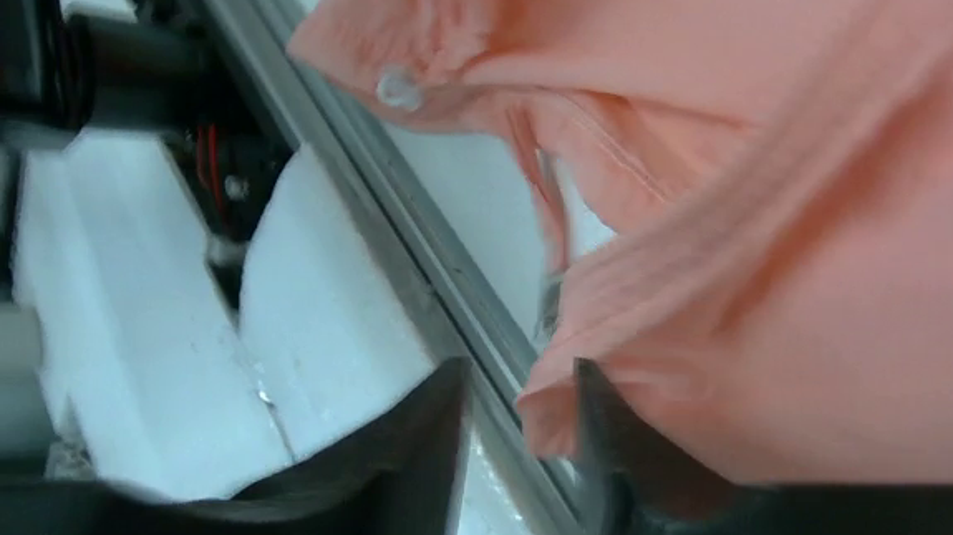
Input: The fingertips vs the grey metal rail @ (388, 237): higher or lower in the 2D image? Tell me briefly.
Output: The fingertips are lower in the 2D image.
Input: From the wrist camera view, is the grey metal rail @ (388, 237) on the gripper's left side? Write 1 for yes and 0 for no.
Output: 1
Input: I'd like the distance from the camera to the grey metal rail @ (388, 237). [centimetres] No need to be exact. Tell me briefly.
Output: 28 centimetres or so.
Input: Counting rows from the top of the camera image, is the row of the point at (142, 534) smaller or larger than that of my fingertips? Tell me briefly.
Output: The row number is larger for the point at (142, 534).
